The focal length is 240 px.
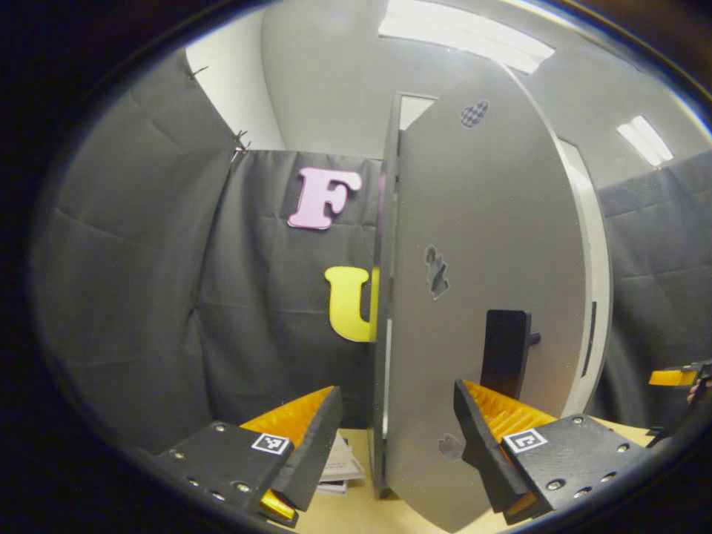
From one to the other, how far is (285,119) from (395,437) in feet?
10.51

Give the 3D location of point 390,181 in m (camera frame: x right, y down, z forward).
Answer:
(0.057, -0.173, 0.391)

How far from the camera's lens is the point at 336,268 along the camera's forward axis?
1008mm

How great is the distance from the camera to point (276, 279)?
3.110 ft

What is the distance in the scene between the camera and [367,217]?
43.16 inches

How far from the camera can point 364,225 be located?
3.557ft

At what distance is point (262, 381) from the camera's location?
0.80 meters

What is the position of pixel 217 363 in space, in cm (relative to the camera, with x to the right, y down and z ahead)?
(-58.4, 43.3, 77.6)

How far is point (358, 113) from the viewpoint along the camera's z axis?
2146 mm

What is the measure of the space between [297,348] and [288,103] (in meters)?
2.76

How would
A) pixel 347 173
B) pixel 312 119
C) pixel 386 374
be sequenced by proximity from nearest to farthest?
pixel 386 374
pixel 347 173
pixel 312 119

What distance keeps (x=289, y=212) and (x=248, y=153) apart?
0.53 m

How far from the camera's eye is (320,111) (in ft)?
7.03

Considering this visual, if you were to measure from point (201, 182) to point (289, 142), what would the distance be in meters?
2.35

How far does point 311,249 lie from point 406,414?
33.38 inches

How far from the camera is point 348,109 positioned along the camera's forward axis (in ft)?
6.88

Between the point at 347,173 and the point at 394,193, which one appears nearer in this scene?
the point at 394,193

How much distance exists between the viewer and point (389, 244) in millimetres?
376

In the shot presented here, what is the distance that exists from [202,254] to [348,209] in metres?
0.71

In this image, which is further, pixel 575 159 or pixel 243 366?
pixel 243 366

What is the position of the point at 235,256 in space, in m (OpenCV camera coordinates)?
(-0.525, -0.053, 0.931)

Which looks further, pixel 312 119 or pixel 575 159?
pixel 312 119

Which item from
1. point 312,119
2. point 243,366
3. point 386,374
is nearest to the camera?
point 386,374
